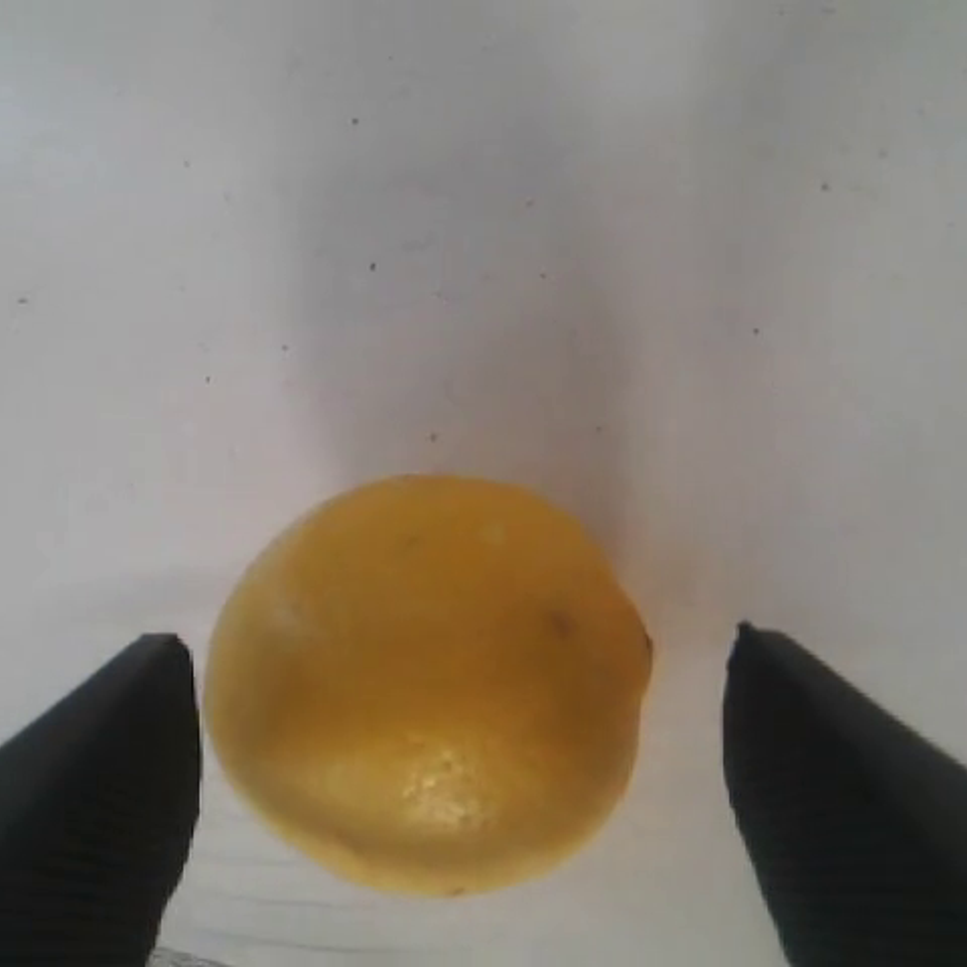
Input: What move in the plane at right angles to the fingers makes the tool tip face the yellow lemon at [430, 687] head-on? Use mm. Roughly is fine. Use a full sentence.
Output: The end effector points straight at the yellow lemon at [430, 687] after shifting 4 mm to the left and 5 mm up.
